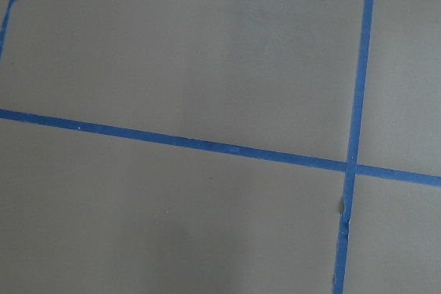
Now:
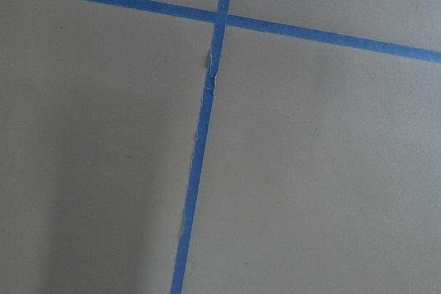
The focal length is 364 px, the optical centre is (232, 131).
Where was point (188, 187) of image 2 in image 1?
out of view
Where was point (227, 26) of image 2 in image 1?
[356, 174]
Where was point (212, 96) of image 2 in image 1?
[346, 240]
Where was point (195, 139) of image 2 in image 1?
[333, 282]
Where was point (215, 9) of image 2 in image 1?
[345, 160]
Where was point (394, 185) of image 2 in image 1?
out of view
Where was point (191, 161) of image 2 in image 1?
out of view
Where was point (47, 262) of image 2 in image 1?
out of view
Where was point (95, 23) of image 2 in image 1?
[240, 174]
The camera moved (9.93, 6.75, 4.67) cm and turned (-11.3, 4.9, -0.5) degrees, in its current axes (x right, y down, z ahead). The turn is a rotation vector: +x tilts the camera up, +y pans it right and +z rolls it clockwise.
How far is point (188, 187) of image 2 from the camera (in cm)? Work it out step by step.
Match in image 1: out of view, so can't triangulate
Depth by eye ≈ 33.7 cm
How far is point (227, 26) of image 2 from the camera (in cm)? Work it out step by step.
Match in image 1: (356, 174)
Lens distortion: small
Corrected for the turn = (356, 174) rotated by (11.3, -4.9, 0.5) degrees = (322, 103)
Disparity in x = 322 - 227 = 95 px
Pixels from centre = 322 - 232 = 90 px
Depth = (focal length · move right - pixels from centre · move ahead) / disparity = (364 · 9.93 - 90 · 4.67) / 95 = (3614.52 - 420.3) / 95 = 3194.22 / 95 = 33.6 cm
